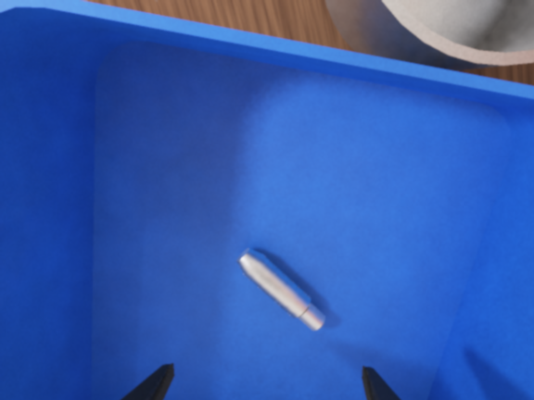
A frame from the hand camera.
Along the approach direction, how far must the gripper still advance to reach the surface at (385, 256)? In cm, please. 6.7 cm
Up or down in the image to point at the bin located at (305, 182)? Up
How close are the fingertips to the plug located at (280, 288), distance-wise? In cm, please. 5.4 cm
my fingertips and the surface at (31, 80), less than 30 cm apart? Yes
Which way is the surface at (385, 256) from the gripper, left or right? Right
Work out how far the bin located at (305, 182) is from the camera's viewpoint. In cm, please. 18.7 cm
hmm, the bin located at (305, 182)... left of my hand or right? Right
